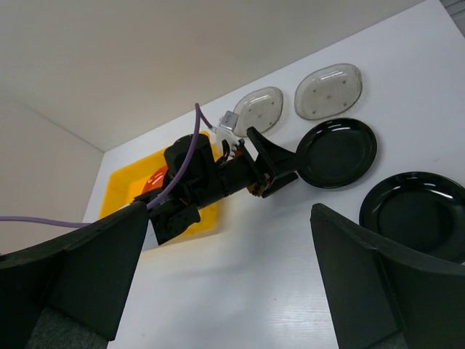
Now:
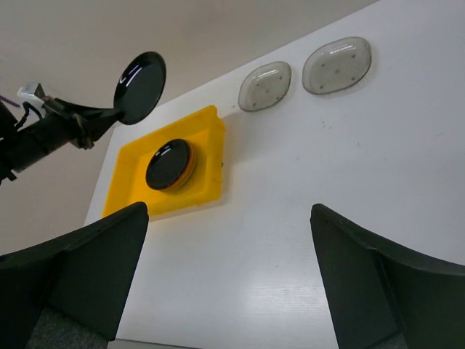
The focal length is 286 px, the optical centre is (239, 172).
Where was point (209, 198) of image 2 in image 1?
[204, 227]
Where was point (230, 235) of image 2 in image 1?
[227, 265]
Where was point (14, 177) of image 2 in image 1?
moved
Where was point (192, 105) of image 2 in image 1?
[184, 131]
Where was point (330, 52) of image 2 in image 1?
[321, 78]
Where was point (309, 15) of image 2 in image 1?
[298, 43]
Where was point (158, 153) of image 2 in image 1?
[150, 181]
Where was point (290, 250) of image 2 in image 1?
[290, 281]
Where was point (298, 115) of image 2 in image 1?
[292, 140]
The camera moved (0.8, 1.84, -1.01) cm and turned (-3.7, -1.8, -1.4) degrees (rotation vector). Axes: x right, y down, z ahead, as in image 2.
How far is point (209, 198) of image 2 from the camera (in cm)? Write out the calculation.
Same point in image 1: (204, 227)
Lens distortion: small
Corrected for the turn = (204, 227) rotated by (3.7, 1.8, 1.4) degrees = (212, 207)
Shift in y = 207 - 198 = 9 px, too small to triangulate
Depth by eye ≈ 61.4 cm
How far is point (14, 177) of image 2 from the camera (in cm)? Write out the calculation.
Same point in image 1: it moved, so can't triangulate
Depth by eye ≈ 43.4 cm
